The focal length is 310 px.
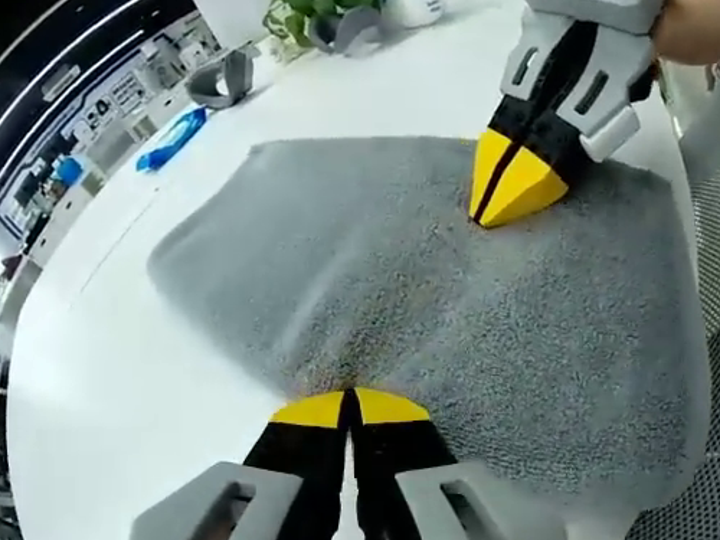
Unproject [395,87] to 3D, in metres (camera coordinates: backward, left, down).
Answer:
(-0.299, -0.040, -0.206)

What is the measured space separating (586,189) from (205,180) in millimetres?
376

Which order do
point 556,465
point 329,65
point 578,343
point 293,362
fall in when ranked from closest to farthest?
1. point 556,465
2. point 578,343
3. point 293,362
4. point 329,65

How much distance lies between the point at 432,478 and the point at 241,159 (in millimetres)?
353

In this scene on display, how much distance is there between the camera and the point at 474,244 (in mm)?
145

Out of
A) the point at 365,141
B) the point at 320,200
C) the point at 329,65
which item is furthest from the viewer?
the point at 329,65

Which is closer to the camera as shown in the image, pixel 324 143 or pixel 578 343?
pixel 578 343

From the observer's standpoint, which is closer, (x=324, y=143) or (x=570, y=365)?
(x=570, y=365)

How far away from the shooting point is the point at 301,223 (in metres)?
0.197

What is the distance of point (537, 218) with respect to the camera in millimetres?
138

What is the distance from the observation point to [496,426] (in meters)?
0.098

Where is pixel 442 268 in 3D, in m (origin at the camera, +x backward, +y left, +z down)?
(-0.144, -0.040, 0.000)

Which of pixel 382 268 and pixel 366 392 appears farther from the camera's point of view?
pixel 382 268

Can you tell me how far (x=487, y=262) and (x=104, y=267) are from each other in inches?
18.24

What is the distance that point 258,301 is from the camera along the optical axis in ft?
0.562

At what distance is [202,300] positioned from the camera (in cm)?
19.5

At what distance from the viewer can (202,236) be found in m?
0.237

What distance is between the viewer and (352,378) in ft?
0.417

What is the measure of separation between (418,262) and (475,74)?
0.260 meters

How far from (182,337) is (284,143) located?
0.209m

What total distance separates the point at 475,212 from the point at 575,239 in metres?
0.055

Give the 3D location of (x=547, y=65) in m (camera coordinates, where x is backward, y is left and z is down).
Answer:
(-0.104, -0.094, -0.100)

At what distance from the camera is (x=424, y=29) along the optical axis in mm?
441
